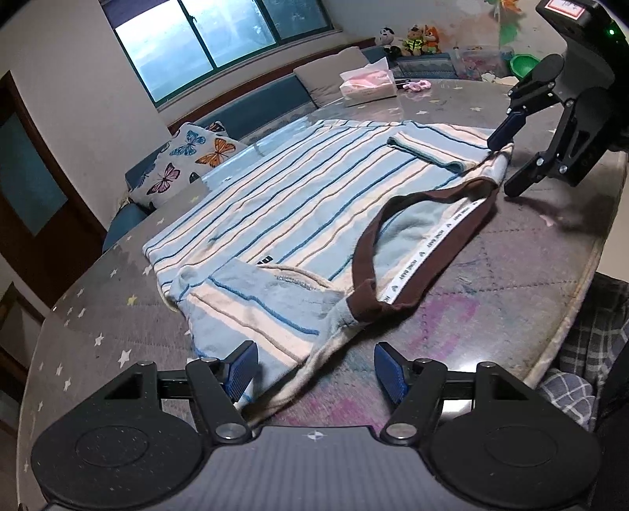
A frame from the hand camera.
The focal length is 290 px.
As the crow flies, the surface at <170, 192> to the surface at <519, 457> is 163 cm.
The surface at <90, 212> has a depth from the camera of 157 cm.
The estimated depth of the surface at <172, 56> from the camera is 184 cm.
